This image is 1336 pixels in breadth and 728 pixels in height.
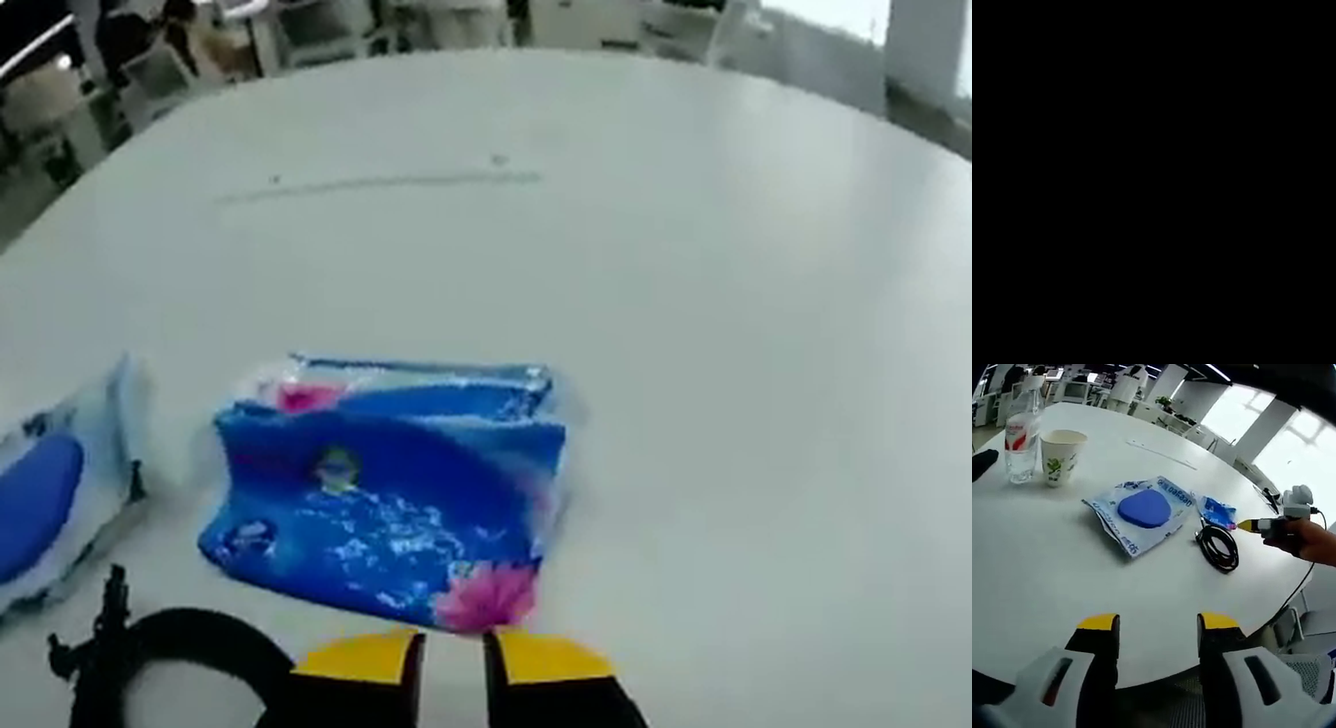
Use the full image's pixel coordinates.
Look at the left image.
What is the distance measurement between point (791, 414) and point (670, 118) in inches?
16.35

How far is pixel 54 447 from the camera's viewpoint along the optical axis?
18.1 cm

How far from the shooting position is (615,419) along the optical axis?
20.0cm

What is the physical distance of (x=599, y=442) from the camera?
193mm

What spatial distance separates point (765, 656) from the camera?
0.416ft

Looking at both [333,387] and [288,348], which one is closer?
[333,387]

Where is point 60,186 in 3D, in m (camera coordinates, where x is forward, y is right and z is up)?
(2.640, -3.385, 1.554)

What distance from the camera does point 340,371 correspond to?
0.22 m

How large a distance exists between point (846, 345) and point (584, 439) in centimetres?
18.0

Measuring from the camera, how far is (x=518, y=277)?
26.8cm

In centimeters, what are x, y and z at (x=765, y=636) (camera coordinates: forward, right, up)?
(13.2, 10.2, -9.3)

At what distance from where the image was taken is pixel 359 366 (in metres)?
0.23

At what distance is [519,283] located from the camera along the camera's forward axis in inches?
10.41

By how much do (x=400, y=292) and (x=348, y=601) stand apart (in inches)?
6.60

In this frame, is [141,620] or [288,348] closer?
[141,620]

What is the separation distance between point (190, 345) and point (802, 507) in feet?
1.05
